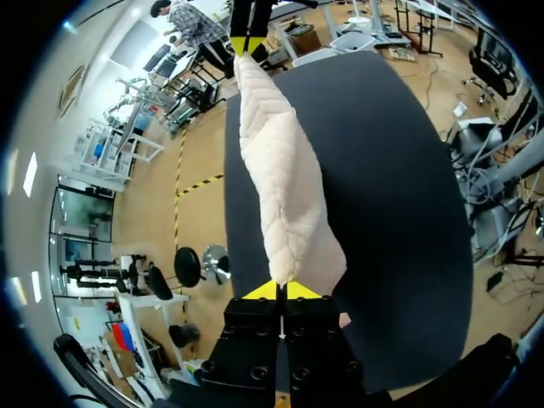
Operator: Pixel <239, 170> nearer to the lens than pixel <194, 76>?
Robot: yes
Operator: depth of pixel <283, 63>
Tell me briefly.
Robot: It's 1.71 m away.
Operator: Please report the distance between the lens and pixel <212, 71>. Tell me briefly.
Robot: I'd estimate 2.17 m.
